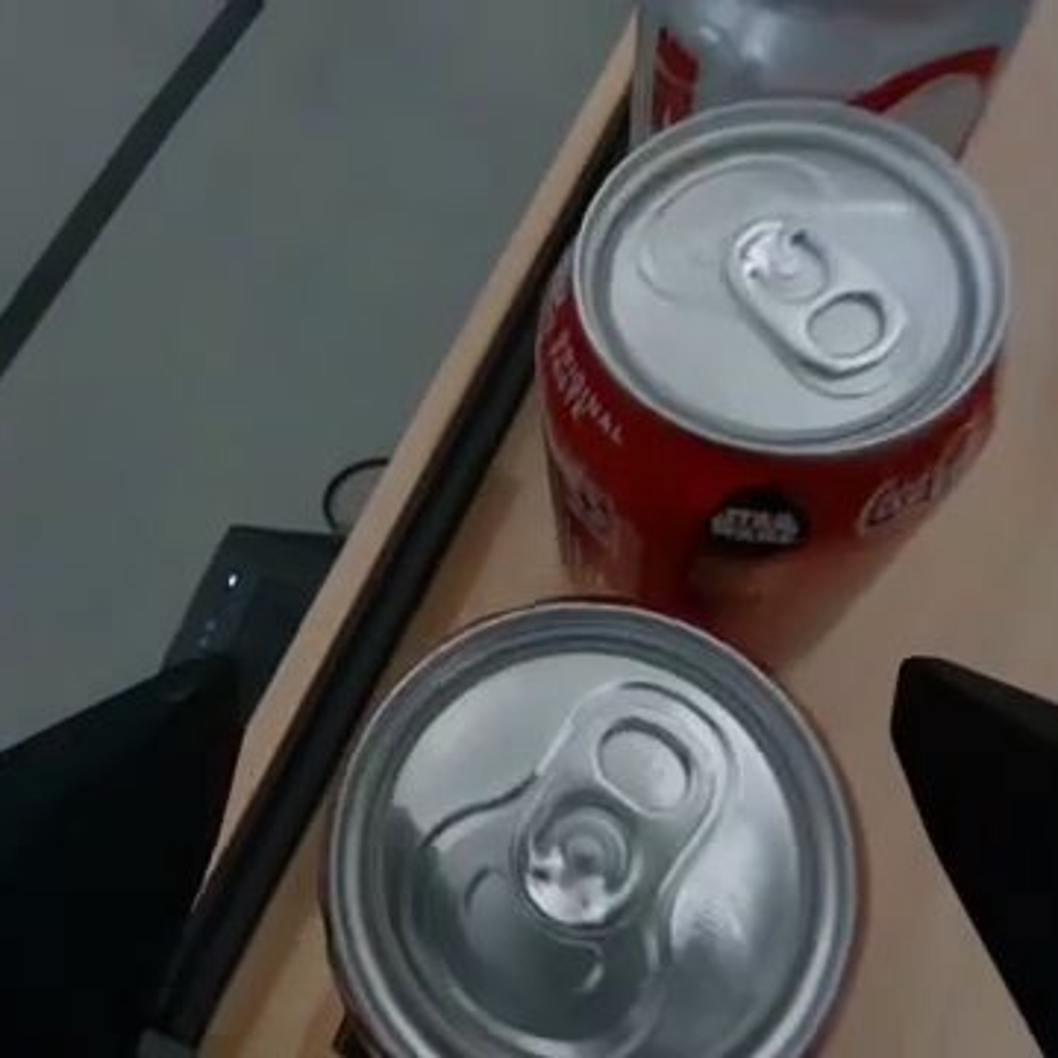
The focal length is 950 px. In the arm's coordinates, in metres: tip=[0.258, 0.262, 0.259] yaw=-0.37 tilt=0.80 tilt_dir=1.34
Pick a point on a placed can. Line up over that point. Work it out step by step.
Placed can: pixel (589, 841)
Spot straight below the gripper: (582, 703)
Gap right in the image ~ 0.001 m
Gap up in the image ~ -0.016 m
Image right, in the arm's axes = (cos(yaw), sin(yaw)) = (cos(-0.37), sin(-0.37)) = (0.932, -0.362)
Image up, in the arm's axes = (-sin(yaw), cos(yaw)) = (0.362, 0.932)
Move = gap right * image right + gap up * image up = 0.001 * (0.932, -0.362) + (-0.016) * (0.362, 0.932) = (-0.005, -0.015) m
Target = tip + move = (0.258, 0.262) + (-0.005, -0.015) = (0.253, 0.247) m
Distance to move = sqrt((-0.005)**2 + (-0.015)**2) = 0.016 m
Already lined up (within 0.02 m)? 0.016 < 0.02, so yes
